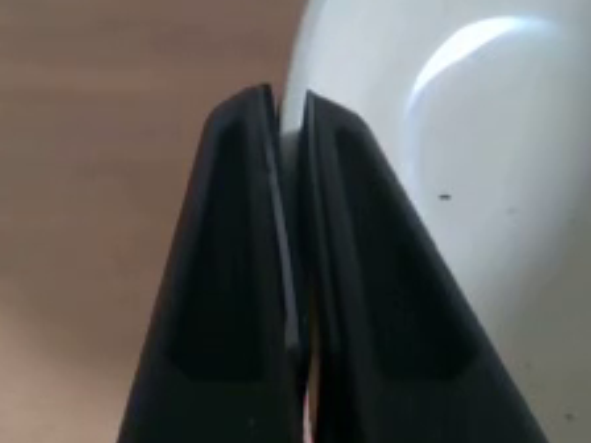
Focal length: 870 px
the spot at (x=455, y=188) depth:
18.4 cm.
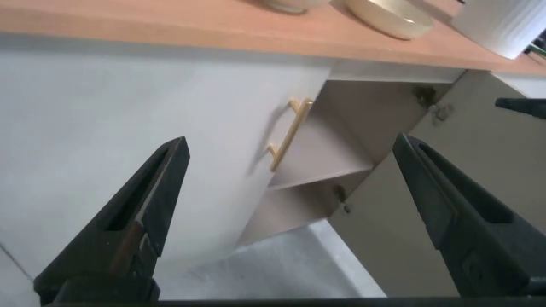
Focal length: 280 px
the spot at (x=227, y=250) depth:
74.9 cm.
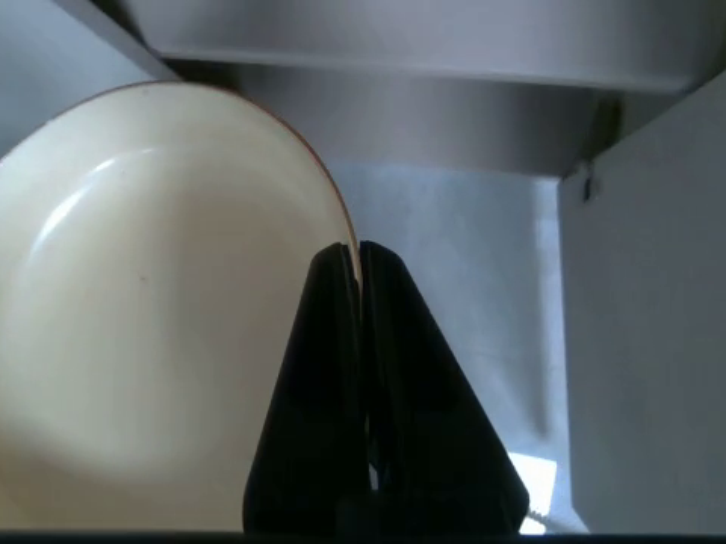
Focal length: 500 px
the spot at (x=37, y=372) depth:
16.6 cm.
